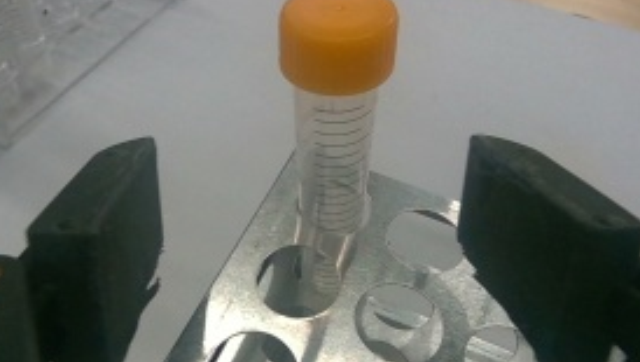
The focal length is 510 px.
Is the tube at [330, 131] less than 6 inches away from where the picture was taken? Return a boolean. True
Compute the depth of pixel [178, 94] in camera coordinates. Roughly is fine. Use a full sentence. Pixel [178, 94] has a depth from the camera of 10 inches.
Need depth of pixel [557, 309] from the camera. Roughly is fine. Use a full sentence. The scene depth at pixel [557, 309] is 3 inches.
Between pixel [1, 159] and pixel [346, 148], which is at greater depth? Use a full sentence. Given pixel [1, 159] and pixel [346, 148], the farther one from the lens is pixel [1, 159].
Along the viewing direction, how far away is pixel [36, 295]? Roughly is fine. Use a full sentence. The camera sees pixel [36, 295] at a depth of 3 inches.
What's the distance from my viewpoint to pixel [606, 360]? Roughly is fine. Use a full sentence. The depth of pixel [606, 360] is 3 inches.
